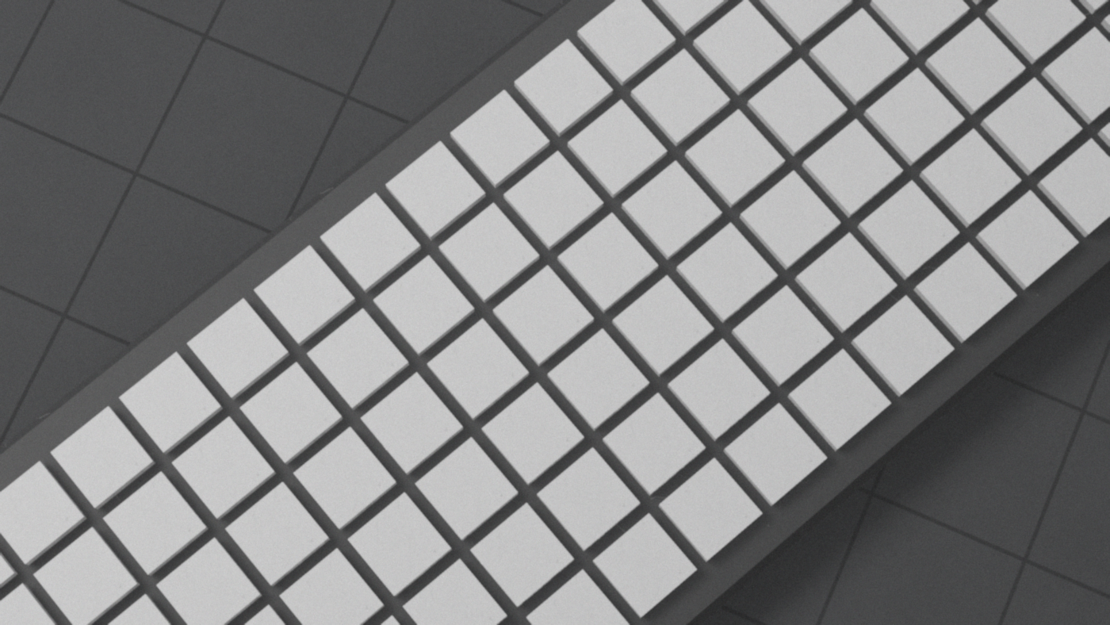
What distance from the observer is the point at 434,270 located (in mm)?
465

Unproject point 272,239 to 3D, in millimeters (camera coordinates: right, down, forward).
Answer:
(-64, -17, 469)

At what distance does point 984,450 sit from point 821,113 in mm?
85

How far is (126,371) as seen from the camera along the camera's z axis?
46.3 centimetres

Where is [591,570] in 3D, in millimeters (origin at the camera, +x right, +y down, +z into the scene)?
(8, 57, 453)

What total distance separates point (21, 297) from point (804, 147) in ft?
0.605

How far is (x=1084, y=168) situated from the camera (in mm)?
470

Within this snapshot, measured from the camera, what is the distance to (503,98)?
474mm

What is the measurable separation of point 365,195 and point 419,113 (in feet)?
0.077

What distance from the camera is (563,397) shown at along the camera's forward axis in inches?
18.18

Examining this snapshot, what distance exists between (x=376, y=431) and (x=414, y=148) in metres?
0.066

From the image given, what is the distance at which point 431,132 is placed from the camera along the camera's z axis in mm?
475

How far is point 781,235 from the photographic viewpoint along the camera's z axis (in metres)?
0.467

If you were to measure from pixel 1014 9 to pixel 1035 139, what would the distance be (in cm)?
3.2

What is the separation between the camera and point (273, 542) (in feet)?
1.481

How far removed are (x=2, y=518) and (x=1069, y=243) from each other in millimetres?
245

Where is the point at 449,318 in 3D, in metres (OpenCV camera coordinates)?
(-0.024, 0.001, 0.462)

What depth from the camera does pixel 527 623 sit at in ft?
1.479
